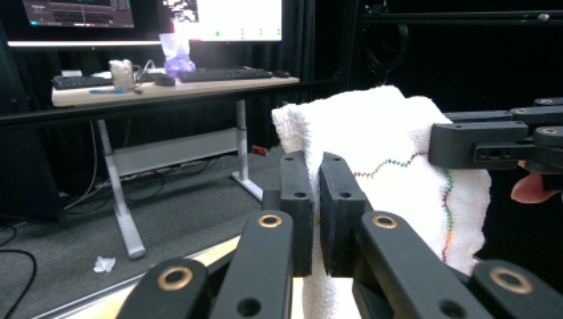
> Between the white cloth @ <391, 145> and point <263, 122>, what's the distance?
88.4 inches
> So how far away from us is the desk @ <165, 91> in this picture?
43.3 inches
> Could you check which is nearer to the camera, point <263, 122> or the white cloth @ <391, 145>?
the white cloth @ <391, 145>
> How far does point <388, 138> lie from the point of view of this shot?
5.6 inches
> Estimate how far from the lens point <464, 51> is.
43.0 inches
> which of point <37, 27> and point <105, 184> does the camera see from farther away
point <105, 184>
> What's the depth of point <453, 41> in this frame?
43.9 inches
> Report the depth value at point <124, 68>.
41.2 inches
